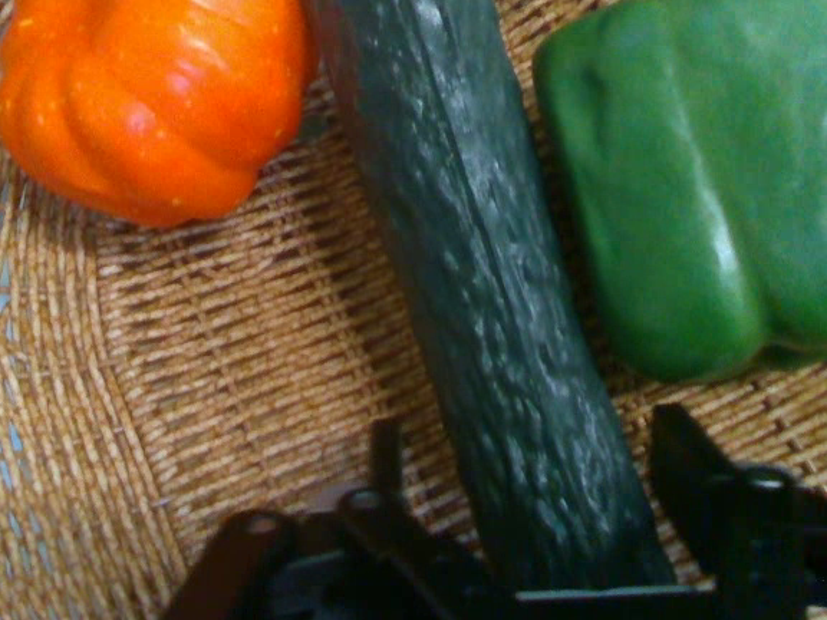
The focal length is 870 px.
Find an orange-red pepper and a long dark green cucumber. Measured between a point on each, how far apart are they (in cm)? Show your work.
Orange-red pepper: at (145, 81), depth ~ 18.5 cm
Long dark green cucumber: at (483, 253), depth ~ 17.2 cm
Gap in the image plane ~ 7.9 cm
Depth gap = 18.5 - 17.2 = 1.3 cm
Total distance = sqrt(gap in the image plane**2 + depth gap**2) = sqrt(7.9**2 + 1.3**2) = 8.0 cm
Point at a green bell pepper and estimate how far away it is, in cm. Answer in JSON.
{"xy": [691, 180], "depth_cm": 16.5}
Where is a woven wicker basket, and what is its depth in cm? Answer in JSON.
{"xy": [38, 439], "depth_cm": 22.0}
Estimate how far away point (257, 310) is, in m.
0.230
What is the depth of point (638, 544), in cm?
16.7
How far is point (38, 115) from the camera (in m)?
0.192
